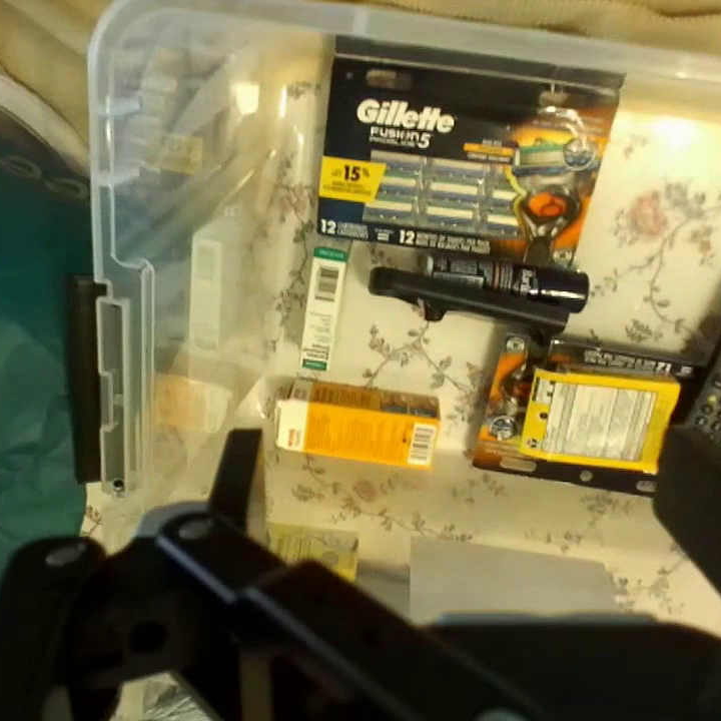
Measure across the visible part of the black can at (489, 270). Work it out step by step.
Actual size ≈ 12.5 cm
Edges: (430, 255), (587, 295)
Size in pixels = √((587 − 430)² + (295 − 255)²) = 162 px
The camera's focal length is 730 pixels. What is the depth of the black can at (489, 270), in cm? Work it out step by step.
Depth = focal length × actual size / size in pixels = 730 × 12.5 / 162 = 56.3 cm
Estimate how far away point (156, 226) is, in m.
0.376
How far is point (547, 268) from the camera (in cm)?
57.7
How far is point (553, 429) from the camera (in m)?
0.610
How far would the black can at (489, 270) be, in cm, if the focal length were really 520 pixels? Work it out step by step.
Depth = focal length × actual size / size in pixels = 520 × 12.5 / 162 = 40.1 cm
